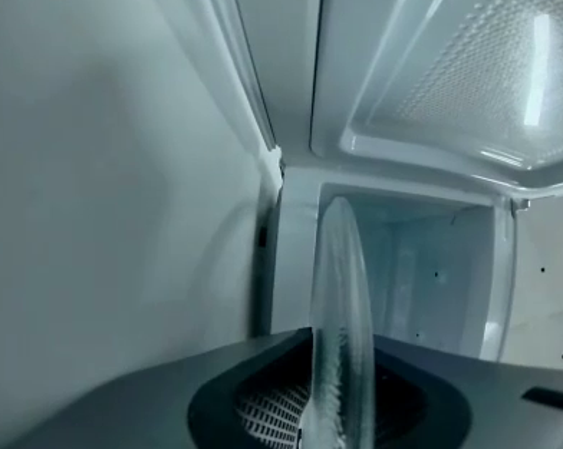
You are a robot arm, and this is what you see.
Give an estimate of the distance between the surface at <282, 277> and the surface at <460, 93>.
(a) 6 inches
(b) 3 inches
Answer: (a)
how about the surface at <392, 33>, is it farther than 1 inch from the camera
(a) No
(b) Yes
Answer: (b)
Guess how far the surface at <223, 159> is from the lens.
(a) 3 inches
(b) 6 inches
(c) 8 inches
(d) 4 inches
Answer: (d)
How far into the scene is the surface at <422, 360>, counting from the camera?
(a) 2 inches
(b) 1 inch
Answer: (a)
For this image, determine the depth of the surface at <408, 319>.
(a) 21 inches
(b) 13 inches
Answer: (b)
